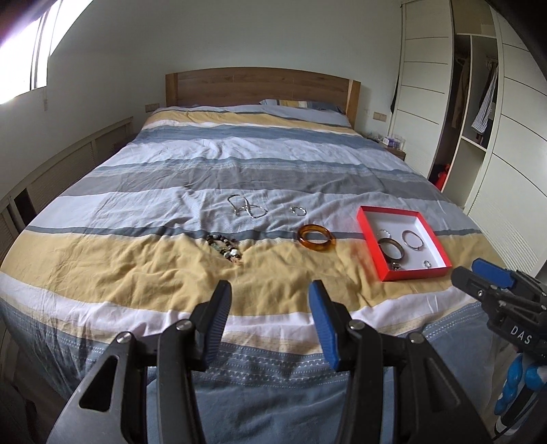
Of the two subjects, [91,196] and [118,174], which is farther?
[118,174]

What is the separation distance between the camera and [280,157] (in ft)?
2.647

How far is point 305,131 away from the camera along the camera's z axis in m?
1.275

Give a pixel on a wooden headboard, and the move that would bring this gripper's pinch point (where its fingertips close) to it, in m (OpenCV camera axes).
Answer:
(260, 85), offset (-0.095, -1.335, 1.439)

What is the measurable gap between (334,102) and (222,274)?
1.989m

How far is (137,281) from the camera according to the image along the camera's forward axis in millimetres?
303

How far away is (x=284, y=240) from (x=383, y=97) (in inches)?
87.94

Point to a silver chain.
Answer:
(247, 206)

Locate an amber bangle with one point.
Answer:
(316, 238)

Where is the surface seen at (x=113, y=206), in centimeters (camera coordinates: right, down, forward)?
(-44.0, -6.6, 46.4)

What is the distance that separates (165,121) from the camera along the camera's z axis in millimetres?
1228

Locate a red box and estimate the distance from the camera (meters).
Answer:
[373,249], 0.408 meters

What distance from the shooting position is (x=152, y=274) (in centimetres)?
32.2

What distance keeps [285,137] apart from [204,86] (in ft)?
3.787

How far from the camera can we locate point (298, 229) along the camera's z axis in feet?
1.498

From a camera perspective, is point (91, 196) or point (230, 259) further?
point (91, 196)

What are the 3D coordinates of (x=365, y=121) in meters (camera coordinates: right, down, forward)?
(1.002, -1.156, 1.855)

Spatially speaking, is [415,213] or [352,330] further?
[415,213]

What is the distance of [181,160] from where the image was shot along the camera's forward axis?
29.24 inches

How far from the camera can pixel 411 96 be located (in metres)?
1.399

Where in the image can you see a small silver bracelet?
(298,210)

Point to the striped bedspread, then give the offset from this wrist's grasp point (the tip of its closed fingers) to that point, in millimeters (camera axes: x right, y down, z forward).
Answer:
[137, 280], offset (-231, 53, 173)

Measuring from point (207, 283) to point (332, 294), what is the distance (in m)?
0.202
